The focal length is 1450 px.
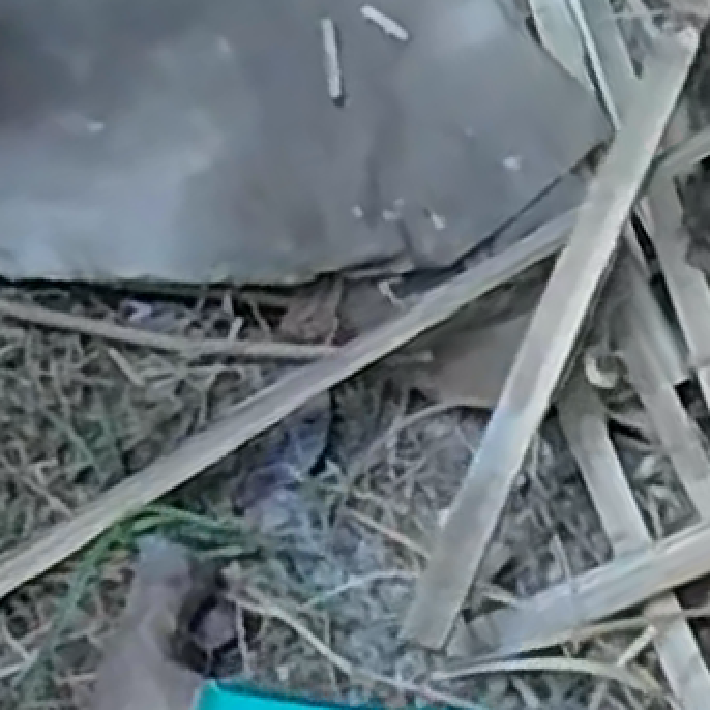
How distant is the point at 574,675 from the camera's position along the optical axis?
0.565 meters

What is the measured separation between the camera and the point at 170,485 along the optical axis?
60.2cm

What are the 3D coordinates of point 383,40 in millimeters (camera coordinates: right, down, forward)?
(14, -149, 687)

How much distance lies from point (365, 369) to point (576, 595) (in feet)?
0.446

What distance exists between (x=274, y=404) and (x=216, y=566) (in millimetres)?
78

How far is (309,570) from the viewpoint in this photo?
589 millimetres

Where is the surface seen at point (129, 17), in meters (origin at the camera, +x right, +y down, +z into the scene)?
(-0.109, -0.165, 0.720)

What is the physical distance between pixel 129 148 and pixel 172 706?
0.276m

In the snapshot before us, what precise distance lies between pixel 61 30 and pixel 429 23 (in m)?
0.183

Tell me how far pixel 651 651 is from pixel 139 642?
0.647ft

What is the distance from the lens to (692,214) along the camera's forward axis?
0.660 m

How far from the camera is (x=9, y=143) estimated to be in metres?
0.699

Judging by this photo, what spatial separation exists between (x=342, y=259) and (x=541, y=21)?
0.166 meters

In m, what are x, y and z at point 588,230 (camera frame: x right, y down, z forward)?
(0.099, -0.053, 0.607)

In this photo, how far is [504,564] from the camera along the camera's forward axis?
1.941 feet

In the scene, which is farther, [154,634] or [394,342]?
[394,342]

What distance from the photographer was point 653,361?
0.627 meters

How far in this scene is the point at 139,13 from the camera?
71.9 cm

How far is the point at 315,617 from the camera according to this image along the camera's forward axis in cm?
57.8
